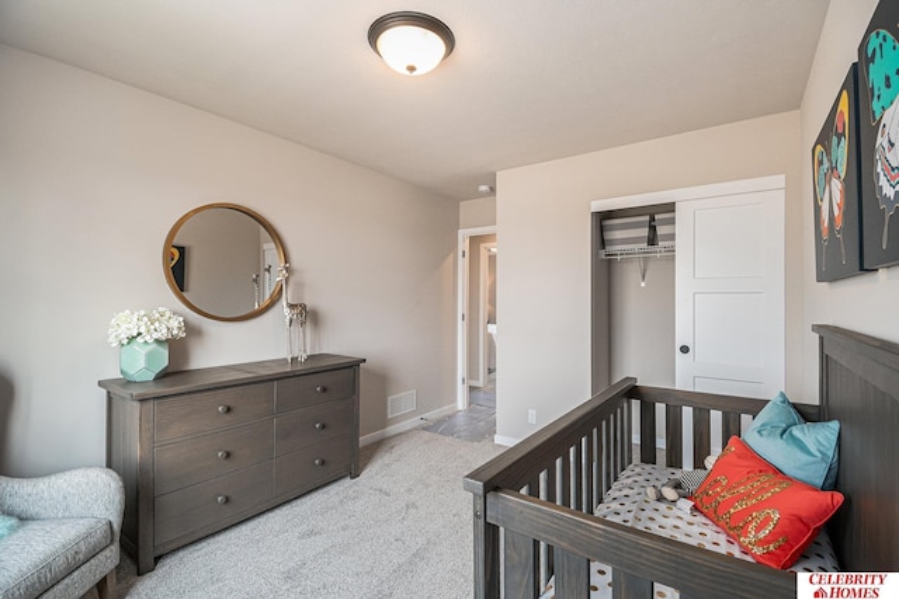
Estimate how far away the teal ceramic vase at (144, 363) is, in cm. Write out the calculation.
Opposite edges: (119, 360), (169, 360)
True size ≈ 25.4 cm
Size in pixels = 169 − 119 = 50 px
Focal length ≈ 410 px
Distance = focal length × true size ÷ size in pixels = 410 × 25.4 ÷ 50 = 208.3 cm
